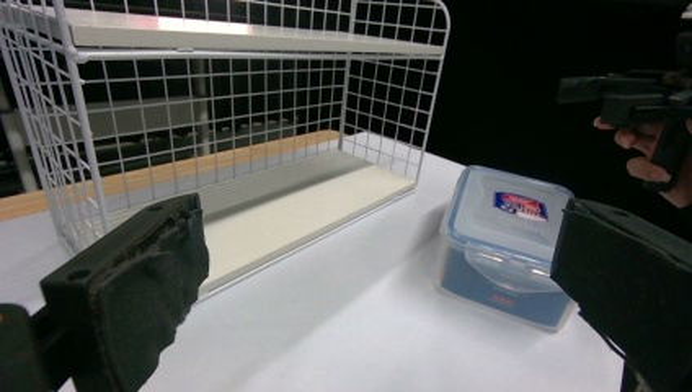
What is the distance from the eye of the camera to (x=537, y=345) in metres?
0.286

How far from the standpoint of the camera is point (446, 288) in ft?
1.066

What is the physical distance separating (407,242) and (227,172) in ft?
0.850

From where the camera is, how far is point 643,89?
1.083 ft

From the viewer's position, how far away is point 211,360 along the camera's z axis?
0.241 m

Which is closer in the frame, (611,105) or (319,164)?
(611,105)

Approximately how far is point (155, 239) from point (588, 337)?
353 mm

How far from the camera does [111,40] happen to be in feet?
0.575

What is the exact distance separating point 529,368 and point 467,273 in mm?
82

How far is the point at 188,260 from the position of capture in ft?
0.252

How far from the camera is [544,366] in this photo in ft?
0.875

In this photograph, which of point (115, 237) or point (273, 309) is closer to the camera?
point (115, 237)

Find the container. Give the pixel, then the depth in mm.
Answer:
[505,237], 300 mm

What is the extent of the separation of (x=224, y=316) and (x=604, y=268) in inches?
10.40

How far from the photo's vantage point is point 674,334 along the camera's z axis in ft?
0.202

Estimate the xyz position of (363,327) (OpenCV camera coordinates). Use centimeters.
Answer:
(1.4, 10.5, 28.3)

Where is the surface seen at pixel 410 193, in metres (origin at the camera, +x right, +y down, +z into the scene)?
(0.093, -0.004, 0.516)

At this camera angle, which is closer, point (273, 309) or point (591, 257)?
point (591, 257)
